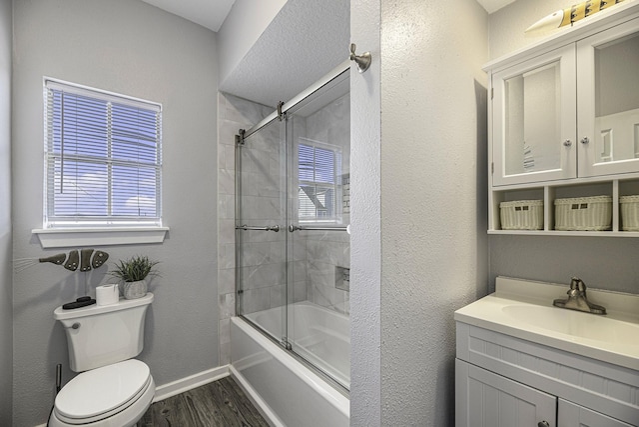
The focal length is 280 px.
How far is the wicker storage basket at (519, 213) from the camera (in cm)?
128.5
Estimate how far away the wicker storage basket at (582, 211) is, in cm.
112.6
